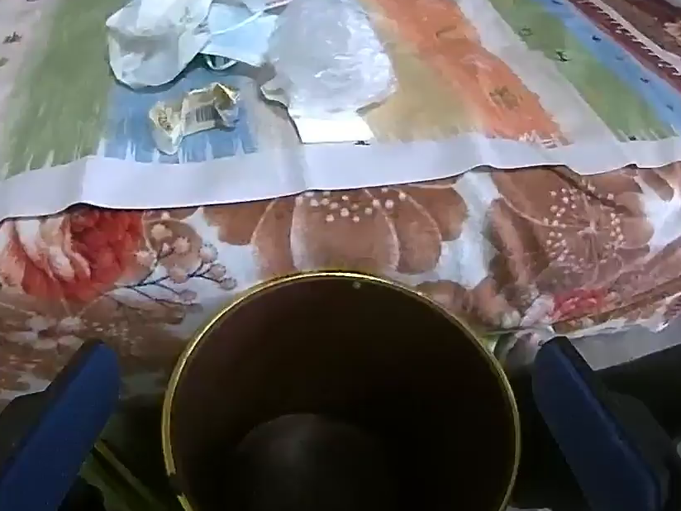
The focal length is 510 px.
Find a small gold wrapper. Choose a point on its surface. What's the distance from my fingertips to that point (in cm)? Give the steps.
Where the fingertips would meet: pixel (326, 336), depth ≈ 13.1 cm
Small gold wrapper: pixel (211, 107), depth ≈ 38.7 cm
Forward = object depth - fingertip depth = 38.7 - 13.1 = 25.6 cm
Right of the fingertips ≈ -9.1 cm
Down from the fingertips ≈ -11.1 cm
Total distance = √(forward² + right² + down²) = √(25.6² + (-9.1)² + (-11.1)²) = 29.3 cm
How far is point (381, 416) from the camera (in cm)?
51.4
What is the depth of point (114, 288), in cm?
33.2
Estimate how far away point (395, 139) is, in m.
0.417
